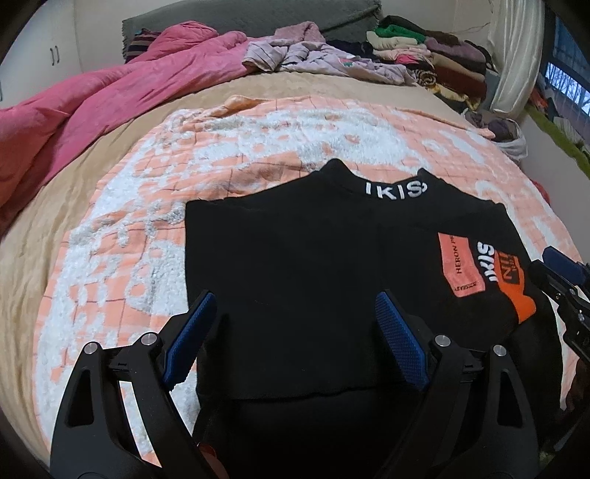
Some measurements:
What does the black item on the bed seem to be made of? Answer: Soft knit fabric
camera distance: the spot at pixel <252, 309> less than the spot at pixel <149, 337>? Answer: nope
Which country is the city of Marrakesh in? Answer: Marrakesh is in Morocco.
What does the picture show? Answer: A black garment with printed lettering is laid out on a patterned blanket on a bed, with black and blue gripper arms in front of it.
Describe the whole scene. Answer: A bed is covered with a beige sheet and an orange-and-white blanket, and a black piece of clothing lies on top. Pink bedding and a pile of folded clothes sit toward the back, near a pale curtain. Black gripper arms with blue pads reach in from the bottom and right edges.
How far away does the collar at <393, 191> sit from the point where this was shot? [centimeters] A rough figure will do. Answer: The collar at <393, 191> sits about 23 centimetres away.
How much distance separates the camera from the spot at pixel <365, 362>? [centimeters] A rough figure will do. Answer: Approximately 12 centimetres.
